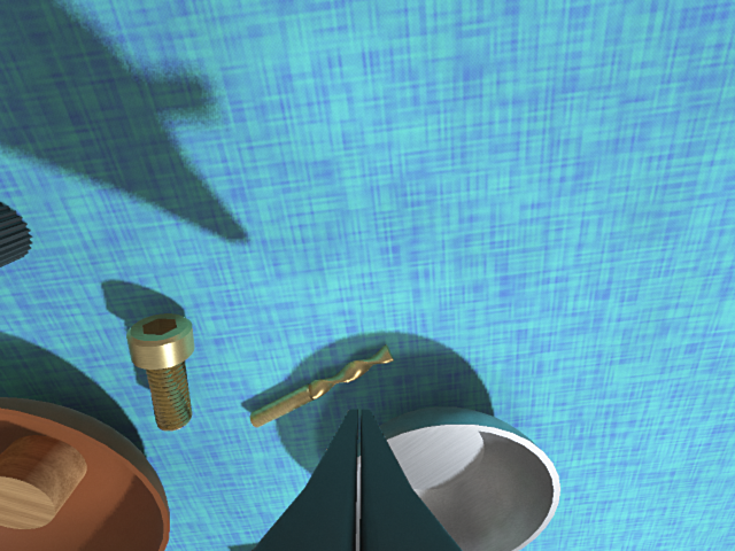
What's the distance to the cylinder at (x=37, y=480) from the camera position?
about 17.4 cm
Please compare the bolt at (x=161, y=358) and the bowl at (x=473, y=476) and say which is nearer to the camera.
the bolt
Q: distance between the bolt at (x=161, y=358) and the bowl at (x=473, y=476)?
about 18.0 cm
Given pixel (x=47, y=240) and pixel (x=423, y=29), return the one farther from the camera.
pixel (x=47, y=240)
